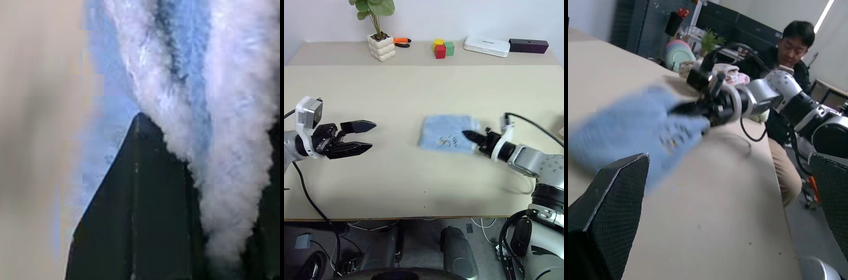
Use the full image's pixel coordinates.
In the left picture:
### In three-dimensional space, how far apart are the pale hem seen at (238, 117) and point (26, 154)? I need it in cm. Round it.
Approximately 36 cm.

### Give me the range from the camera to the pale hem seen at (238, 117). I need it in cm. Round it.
Approximately 6 cm.

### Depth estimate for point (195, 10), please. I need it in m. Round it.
Approximately 0.07 m.

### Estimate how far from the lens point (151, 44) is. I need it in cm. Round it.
Approximately 7 cm.

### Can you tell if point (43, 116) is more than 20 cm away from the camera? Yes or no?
Yes.

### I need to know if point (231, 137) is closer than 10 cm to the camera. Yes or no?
Yes.

